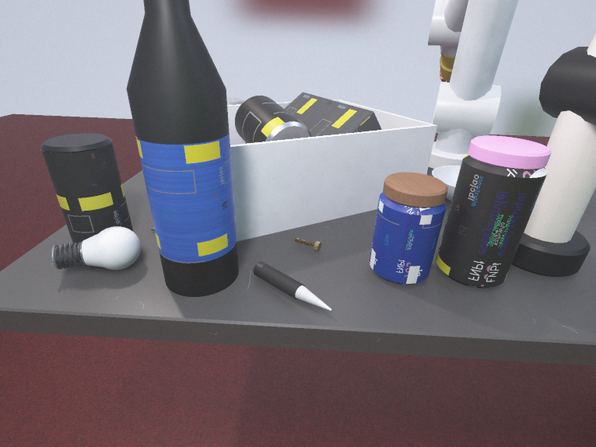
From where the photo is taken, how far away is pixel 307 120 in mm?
545

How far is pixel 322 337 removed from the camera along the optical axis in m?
0.302

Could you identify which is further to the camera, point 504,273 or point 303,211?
point 303,211

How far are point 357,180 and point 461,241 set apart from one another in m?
0.174

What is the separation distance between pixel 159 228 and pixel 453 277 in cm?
29.7

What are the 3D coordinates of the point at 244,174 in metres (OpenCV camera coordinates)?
(-0.061, -0.056, 0.384)

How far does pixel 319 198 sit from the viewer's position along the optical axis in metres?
0.451

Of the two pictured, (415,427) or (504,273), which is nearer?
(504,273)

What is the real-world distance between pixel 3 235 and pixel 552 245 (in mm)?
2666

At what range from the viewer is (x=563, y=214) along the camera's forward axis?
1.155ft

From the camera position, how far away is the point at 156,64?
0.237 metres

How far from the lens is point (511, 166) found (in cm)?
28.6

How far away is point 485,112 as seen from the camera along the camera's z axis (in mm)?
611

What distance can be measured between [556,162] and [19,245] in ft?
8.151

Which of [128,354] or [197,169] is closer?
[197,169]

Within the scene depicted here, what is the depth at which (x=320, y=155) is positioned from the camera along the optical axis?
0.421 meters

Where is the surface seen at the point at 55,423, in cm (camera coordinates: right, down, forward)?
(-76.6, 63.2, 106.9)
